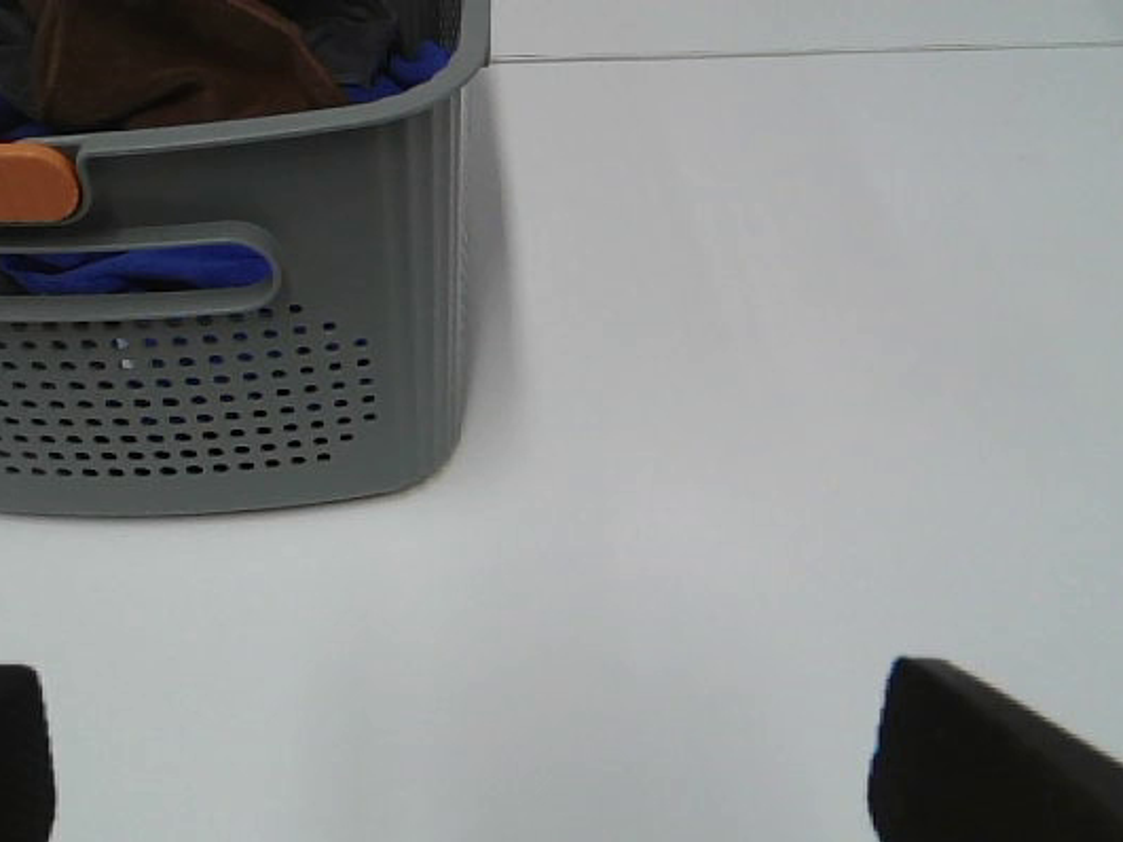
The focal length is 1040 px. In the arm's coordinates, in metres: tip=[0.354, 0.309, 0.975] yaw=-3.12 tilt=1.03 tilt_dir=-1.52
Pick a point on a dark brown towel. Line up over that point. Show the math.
Dark brown towel: at (172, 58)
Spot straight below the gripper: below the image
Gap right in the image ≈ -0.137 m
Gap up in the image ≈ 0.393 m
Image right, in the arm's axes = (cos(yaw), sin(yaw)) = (cos(-3.12), sin(-3.12)) = (-1.000, -0.022)
Image up, in the arm's axes = (-sin(yaw), cos(yaw)) = (0.022, -1.000)
Move = gap right * image right + gap up * image up = -0.137 * (-1.000, -0.022) + 0.393 * (0.022, -1.000) = (0.146, -0.390) m
New position = tip + move = (0.354, 0.309) + (0.146, -0.390) = (0.500, -0.081) m
Distance to move = sqrt(0.146^2 + (-0.390)^2) = 0.416 m
Lined up before the move (within 0.02 m)? 0.416 >= 0.02, so no
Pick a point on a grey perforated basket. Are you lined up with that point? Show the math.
Grey perforated basket: at (195, 403)
Spot straight below the gripper: below the image
Gap right in the image ≈ -0.103 m
Gap up in the image ≈ 0.205 m
Image right, in the arm's axes = (cos(yaw), sin(yaw)) = (cos(-3.12), sin(-3.12)) = (-1.000, -0.022)
Image up, in the arm's axes = (-sin(yaw), cos(yaw)) = (0.022, -1.000)
Move = gap right * image right + gap up * image up = -0.103 * (-1.000, -0.022) + 0.205 * (0.022, -1.000) = (0.108, -0.203) m
New position = tip + move = (0.354, 0.309) + (0.108, -0.203) = (0.462, 0.106) m
Distance to move = sqrt(0.108^2 + (-0.203)^2) = 0.230 m
Lined up (within 0.02 m)? 0.230 >= 0.02, so no
